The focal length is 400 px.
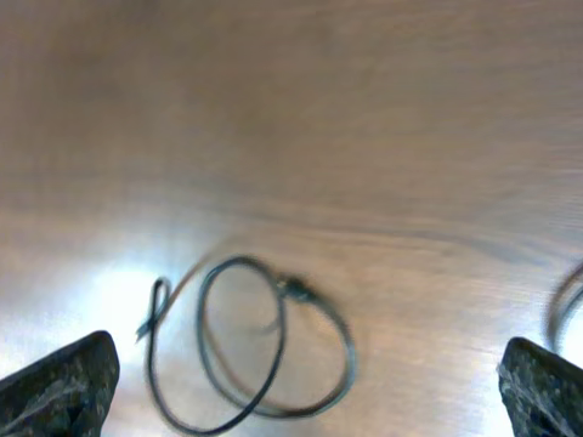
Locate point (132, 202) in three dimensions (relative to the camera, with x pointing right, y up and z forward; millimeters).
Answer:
(-161, 17, 412)

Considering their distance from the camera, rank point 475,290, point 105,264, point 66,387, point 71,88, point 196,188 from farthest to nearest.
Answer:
point 105,264 > point 71,88 > point 196,188 > point 475,290 > point 66,387

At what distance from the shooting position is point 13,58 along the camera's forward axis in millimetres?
442

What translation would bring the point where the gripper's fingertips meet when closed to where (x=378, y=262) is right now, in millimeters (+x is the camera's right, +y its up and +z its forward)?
(65, -1, 220)

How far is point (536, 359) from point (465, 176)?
8.55 inches

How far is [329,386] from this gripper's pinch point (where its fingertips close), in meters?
0.291

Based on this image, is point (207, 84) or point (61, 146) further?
point (61, 146)

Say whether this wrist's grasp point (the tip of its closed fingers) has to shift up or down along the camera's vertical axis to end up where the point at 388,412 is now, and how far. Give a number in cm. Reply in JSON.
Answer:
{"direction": "down", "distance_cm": 13.5}

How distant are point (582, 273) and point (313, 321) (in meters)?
0.209

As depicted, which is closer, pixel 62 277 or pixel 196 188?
pixel 196 188

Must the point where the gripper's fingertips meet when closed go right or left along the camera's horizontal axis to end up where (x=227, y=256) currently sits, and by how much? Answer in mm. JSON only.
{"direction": "left", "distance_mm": 64}

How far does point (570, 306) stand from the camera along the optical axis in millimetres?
262

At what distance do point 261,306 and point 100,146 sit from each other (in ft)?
0.770

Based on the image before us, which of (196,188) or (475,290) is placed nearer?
(475,290)

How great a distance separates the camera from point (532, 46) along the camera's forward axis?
0.792ft

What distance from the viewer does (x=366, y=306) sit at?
32.7 cm

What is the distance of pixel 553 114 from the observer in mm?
244

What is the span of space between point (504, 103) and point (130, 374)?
0.472 metres

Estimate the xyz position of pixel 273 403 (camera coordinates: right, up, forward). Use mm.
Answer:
(-17, -183, 391)

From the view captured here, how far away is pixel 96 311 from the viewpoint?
1.550 feet

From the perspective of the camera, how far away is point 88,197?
439 millimetres

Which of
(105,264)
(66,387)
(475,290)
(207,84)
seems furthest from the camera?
(105,264)

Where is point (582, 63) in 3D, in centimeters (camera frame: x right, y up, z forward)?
(18.0, 9.6, 23.2)

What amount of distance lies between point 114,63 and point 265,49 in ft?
0.537

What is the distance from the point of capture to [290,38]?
30.7 centimetres

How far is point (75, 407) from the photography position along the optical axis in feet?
0.268

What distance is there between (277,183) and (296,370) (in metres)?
0.177
